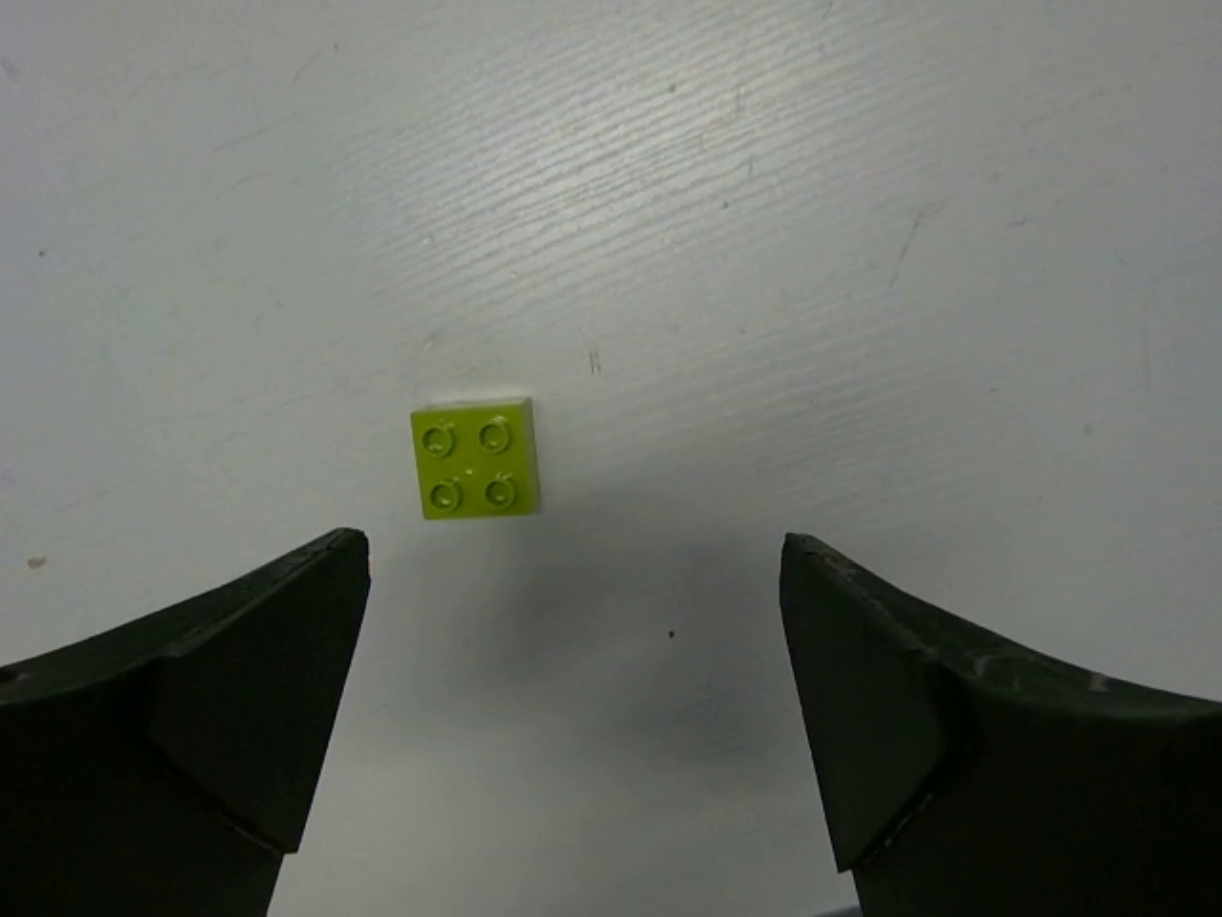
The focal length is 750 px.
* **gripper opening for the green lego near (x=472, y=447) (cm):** 3.3
